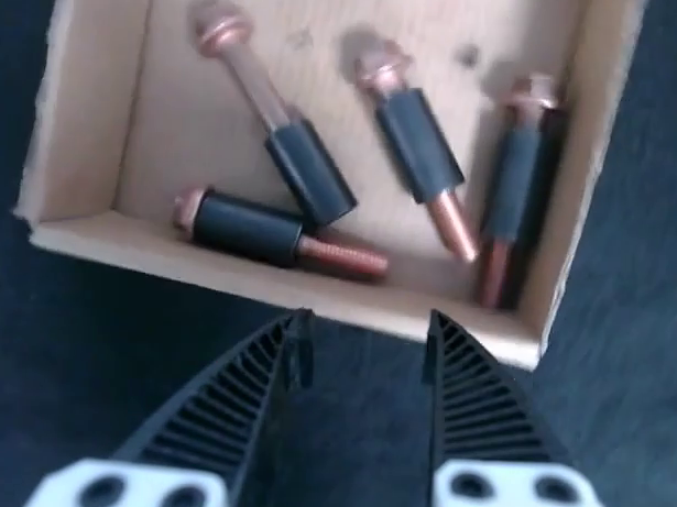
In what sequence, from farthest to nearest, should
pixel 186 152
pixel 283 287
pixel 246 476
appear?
pixel 186 152
pixel 283 287
pixel 246 476

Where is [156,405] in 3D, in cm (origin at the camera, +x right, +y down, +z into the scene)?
(-7.4, 6.2, 20.4)

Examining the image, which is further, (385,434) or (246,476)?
(385,434)

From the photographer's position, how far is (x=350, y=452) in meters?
0.20

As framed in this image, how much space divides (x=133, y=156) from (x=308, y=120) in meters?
0.07

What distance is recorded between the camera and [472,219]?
7.19 inches

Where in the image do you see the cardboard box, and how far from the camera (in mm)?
[80,113], 160 mm

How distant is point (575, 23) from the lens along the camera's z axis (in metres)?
0.17

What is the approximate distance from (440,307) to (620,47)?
0.10 m

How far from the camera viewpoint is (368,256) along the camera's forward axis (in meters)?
0.18

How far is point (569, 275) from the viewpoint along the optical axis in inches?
7.14

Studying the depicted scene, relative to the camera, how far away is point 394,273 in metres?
0.19

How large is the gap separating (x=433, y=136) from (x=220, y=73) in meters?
0.08

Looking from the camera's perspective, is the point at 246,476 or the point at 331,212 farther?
the point at 331,212

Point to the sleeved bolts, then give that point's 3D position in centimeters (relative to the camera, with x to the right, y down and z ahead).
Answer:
(412, 140), at (2.6, -4.0, 17.4)

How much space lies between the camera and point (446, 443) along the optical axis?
0.284 ft

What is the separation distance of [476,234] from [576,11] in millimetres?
82

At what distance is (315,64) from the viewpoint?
17.7 cm

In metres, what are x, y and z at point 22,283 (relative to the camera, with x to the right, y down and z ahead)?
(-0.128, 0.012, 0.203)
